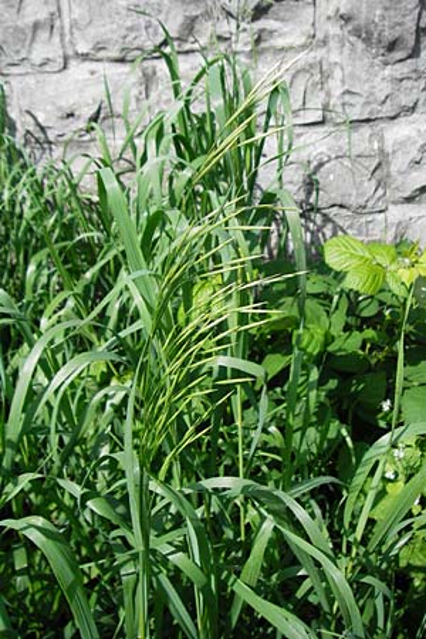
[INFO] the green leaf @ column 345, row 253 width: 0.07 m.
